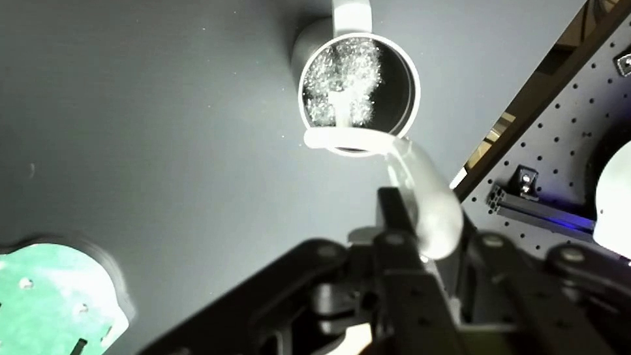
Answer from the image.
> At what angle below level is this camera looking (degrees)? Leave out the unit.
70
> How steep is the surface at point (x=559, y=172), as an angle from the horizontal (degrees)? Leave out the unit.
1
